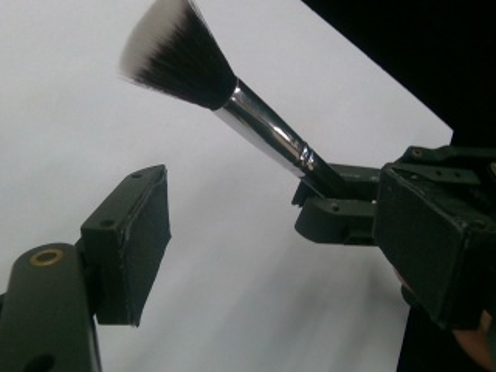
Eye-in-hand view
**For a two-finger grasp, how wide is the brush shaft?**
1.2 centimetres

**What depth does the camera see the brush shaft at?
[A] 5.9 centimetres
[B] 11.1 centimetres
[C] 20.7 centimetres**
B

